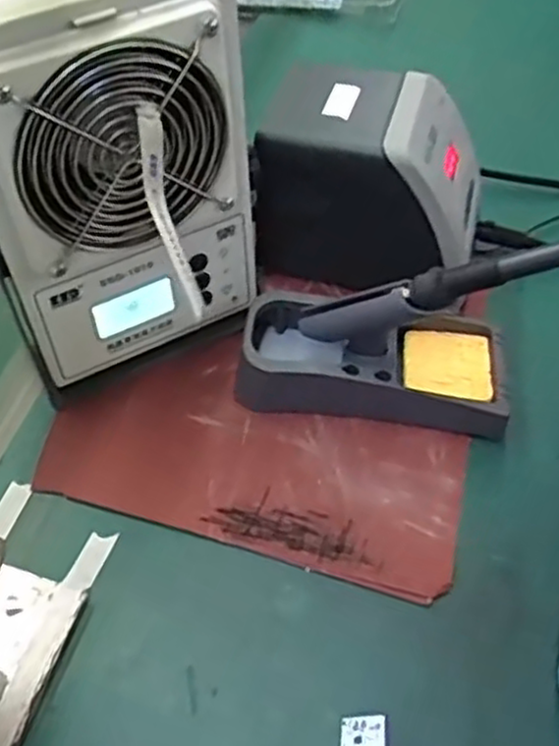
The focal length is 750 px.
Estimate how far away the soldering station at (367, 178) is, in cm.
52.2
